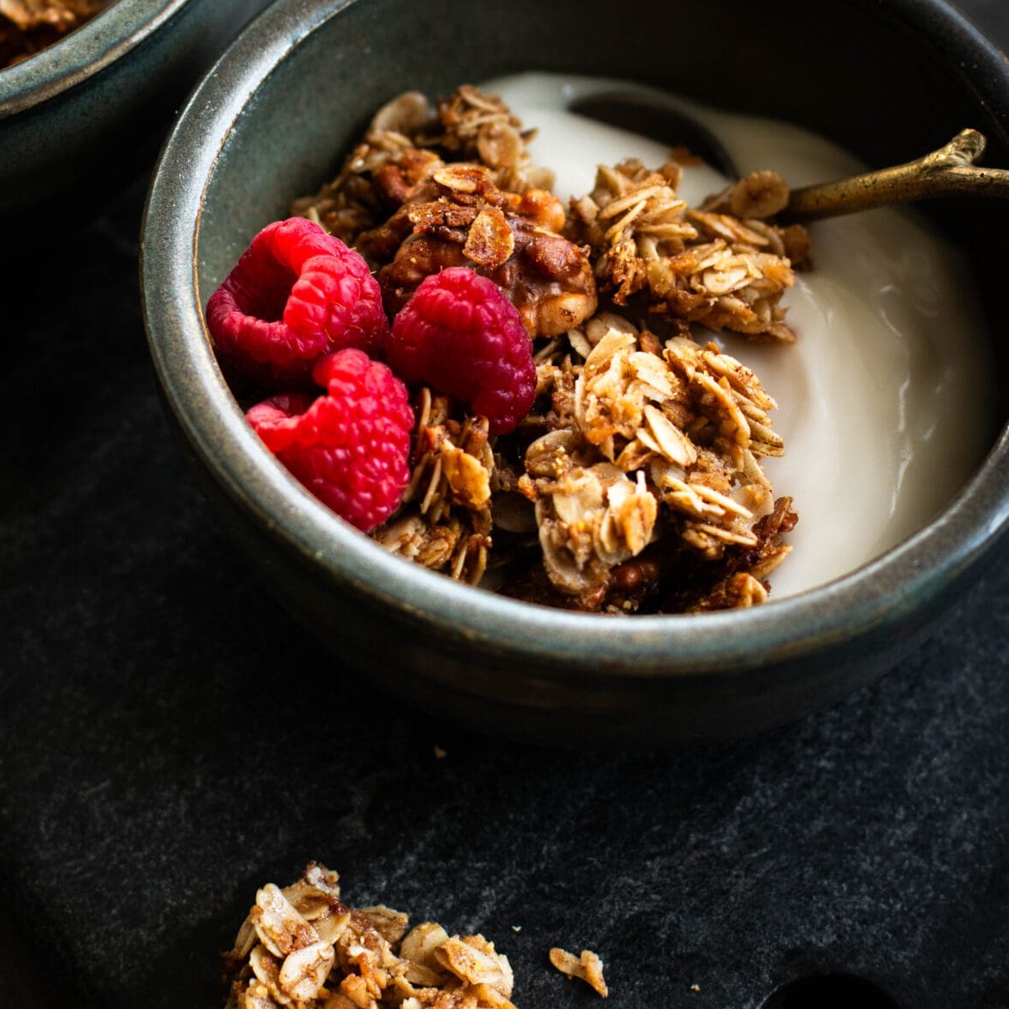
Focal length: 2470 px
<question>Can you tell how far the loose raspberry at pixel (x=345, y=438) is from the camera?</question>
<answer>302 mm</answer>
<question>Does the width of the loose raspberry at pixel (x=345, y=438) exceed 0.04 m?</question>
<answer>no</answer>
